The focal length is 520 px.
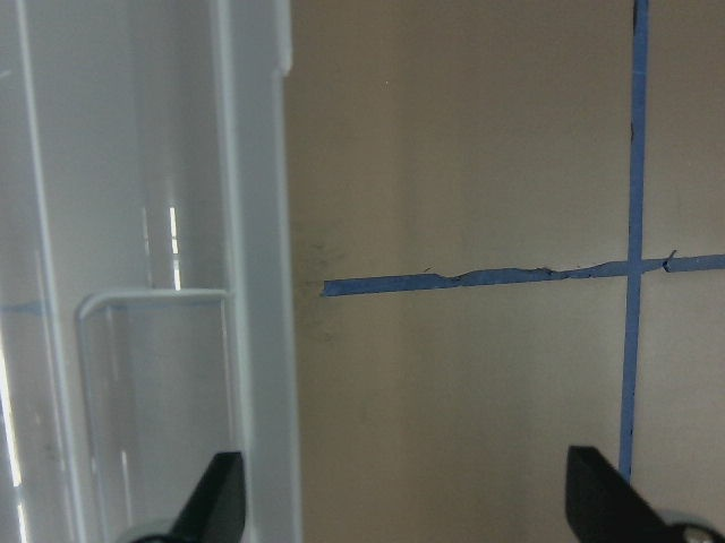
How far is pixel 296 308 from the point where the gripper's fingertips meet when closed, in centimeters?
17.7

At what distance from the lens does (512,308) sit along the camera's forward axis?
34.4 centimetres

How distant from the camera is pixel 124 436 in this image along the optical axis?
0.322 meters

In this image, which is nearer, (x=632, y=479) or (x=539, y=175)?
(x=539, y=175)

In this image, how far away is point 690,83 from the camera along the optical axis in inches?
13.24

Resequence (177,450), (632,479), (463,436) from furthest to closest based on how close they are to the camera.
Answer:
(632,479)
(463,436)
(177,450)

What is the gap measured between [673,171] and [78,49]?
0.369m

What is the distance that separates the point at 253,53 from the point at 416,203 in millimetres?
128

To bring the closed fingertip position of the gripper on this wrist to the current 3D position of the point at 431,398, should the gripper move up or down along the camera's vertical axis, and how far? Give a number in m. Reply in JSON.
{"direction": "down", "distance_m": 0.027}

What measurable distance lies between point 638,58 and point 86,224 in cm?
35.0

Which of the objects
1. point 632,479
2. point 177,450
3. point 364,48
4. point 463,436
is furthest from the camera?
point 632,479

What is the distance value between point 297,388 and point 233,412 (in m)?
0.042

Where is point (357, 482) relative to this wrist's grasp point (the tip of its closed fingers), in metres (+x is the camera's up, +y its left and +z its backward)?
(-0.083, 0.019, -0.189)

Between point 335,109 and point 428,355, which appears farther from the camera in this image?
point 428,355

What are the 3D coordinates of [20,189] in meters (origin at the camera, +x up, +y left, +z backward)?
(0.044, 0.195, -0.292)

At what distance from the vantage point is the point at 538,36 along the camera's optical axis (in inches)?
12.54

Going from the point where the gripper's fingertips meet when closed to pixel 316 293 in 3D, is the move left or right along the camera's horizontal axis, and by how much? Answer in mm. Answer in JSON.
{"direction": "left", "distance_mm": 43}

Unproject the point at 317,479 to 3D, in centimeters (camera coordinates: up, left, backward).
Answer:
(-13.9, 3.4, -34.4)

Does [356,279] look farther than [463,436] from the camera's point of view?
No

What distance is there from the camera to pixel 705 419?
14.89 inches

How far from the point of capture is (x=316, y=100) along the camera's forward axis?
30.7 cm

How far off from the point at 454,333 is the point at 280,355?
0.370 feet

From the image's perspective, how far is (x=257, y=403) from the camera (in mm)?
330

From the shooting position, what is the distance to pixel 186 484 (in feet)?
1.089

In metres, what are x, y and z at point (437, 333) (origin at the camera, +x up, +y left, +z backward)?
(-0.042, -0.044, -0.339)

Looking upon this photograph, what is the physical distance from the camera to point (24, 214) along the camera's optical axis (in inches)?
11.60

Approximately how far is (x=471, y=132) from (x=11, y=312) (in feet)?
0.958
